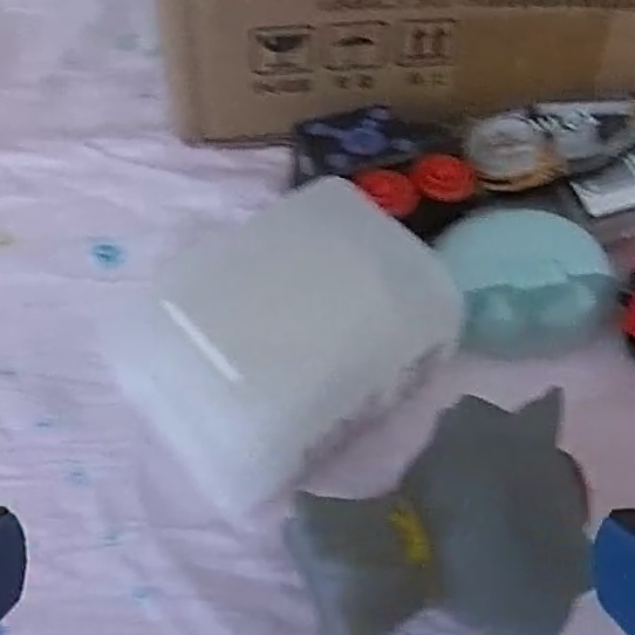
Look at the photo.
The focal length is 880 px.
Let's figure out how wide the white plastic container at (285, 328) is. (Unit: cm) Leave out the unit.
8.6
